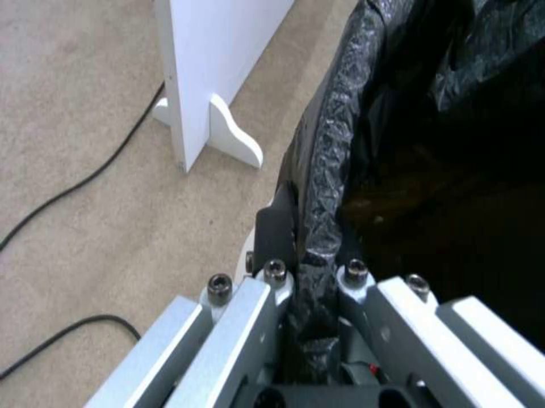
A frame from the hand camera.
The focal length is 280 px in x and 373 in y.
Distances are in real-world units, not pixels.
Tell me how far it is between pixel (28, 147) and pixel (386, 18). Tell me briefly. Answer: As the crow flies, pixel (28, 147) to pixel (386, 18) is 30.2 in.
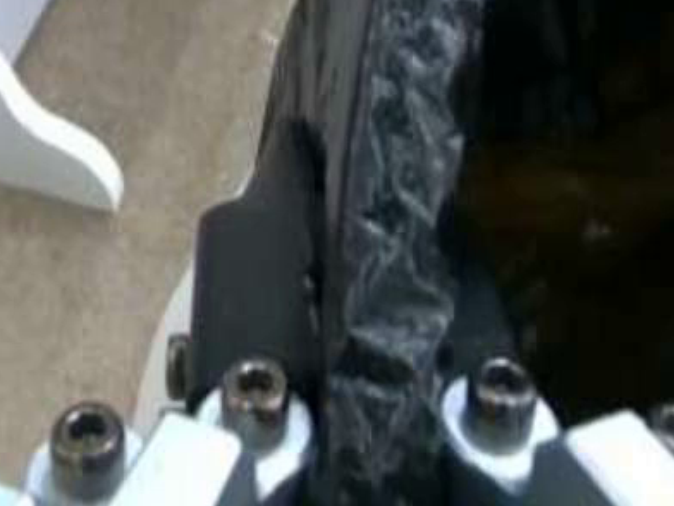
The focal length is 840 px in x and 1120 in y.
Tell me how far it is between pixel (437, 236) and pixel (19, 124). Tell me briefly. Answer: As the crow flies, pixel (437, 236) to pixel (19, 124) is 24.7 in.
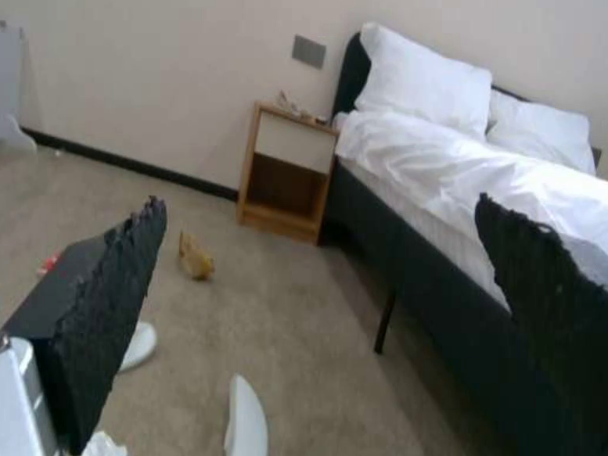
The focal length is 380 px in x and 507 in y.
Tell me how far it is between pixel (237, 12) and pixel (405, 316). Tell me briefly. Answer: As the crow flies, pixel (237, 12) to pixel (405, 316) is 54.0 in.
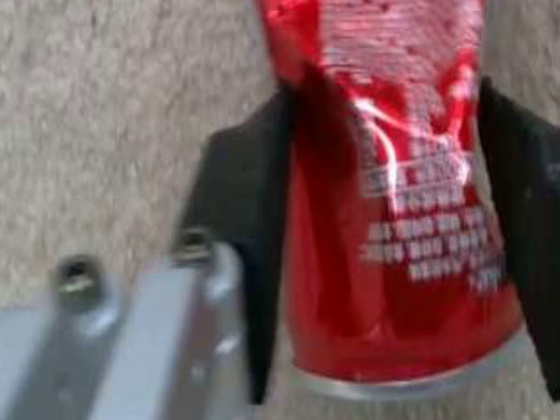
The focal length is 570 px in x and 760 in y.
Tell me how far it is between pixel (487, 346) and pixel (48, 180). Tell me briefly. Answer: As the crow flies, pixel (487, 346) to pixel (48, 180) is 4.9 in.
